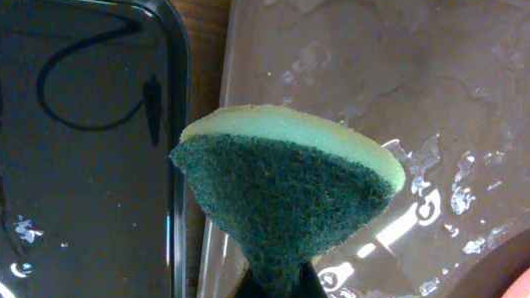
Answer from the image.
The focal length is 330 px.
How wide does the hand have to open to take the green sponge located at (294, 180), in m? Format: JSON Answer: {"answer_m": 0.044}
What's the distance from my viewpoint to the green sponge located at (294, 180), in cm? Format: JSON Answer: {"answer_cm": 7.1}
